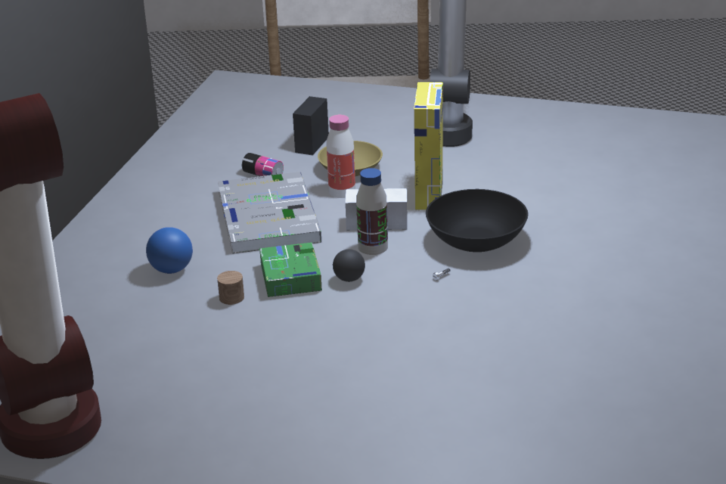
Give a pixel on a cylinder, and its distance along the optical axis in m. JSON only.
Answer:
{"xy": [231, 287], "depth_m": 1.848}

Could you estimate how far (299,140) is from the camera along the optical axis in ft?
7.357

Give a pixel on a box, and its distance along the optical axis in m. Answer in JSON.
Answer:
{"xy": [290, 269], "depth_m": 1.884}

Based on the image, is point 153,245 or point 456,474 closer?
point 456,474

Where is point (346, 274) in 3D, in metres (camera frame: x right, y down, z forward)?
(-0.023, 0.046, 1.879)

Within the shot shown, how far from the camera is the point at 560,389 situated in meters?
1.671

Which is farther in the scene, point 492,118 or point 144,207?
point 492,118

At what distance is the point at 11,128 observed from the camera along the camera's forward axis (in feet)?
4.524

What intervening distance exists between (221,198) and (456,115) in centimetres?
42.4

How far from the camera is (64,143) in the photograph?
2.322m

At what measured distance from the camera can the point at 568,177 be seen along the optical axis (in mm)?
2153

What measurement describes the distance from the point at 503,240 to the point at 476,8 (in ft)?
10.443

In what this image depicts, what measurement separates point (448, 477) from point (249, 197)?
0.702 meters

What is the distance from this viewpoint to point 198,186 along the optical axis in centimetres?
216.7

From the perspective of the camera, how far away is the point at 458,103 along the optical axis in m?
2.239

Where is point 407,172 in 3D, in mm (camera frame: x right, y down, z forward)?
(72, -112, 2185)

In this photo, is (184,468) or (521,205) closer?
(184,468)

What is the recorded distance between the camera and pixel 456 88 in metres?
2.212

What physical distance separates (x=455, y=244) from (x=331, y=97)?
0.614m
